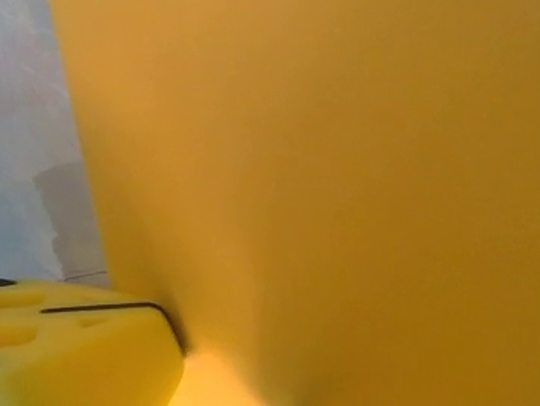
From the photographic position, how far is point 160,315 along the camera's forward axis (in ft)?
0.360

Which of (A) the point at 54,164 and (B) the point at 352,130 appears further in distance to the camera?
(A) the point at 54,164

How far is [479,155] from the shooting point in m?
0.070

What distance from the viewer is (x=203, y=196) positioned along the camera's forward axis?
9.7cm

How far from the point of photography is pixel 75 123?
107 mm

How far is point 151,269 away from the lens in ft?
0.367

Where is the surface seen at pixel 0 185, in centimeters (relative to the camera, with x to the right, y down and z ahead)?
(-6.0, -0.4, 12.9)

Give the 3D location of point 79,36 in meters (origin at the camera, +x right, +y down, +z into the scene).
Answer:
(-0.032, -0.028, 0.098)

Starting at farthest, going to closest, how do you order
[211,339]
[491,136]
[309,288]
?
[211,339] > [309,288] > [491,136]

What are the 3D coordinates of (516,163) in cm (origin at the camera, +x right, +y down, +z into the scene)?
(2.8, -0.4, 6.8)

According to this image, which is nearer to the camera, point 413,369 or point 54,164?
point 413,369

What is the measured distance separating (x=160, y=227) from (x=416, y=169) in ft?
0.164

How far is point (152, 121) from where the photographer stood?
96 millimetres

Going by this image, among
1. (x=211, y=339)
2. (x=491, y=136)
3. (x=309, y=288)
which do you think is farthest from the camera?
(x=211, y=339)

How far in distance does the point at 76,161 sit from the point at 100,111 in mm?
14

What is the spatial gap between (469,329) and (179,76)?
55mm

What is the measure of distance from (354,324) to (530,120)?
1.48 inches

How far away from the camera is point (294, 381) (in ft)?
0.328

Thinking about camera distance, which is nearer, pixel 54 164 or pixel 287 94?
pixel 287 94

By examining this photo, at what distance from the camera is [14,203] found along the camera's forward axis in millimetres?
129

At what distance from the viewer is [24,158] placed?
12.0 centimetres
